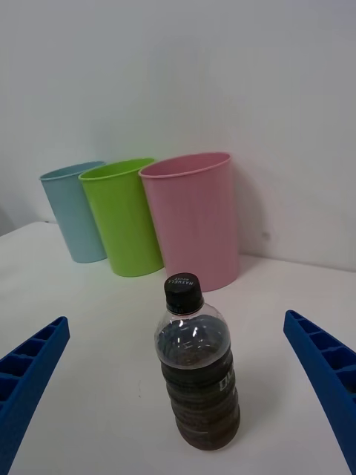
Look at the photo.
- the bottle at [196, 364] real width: 6.5 cm.
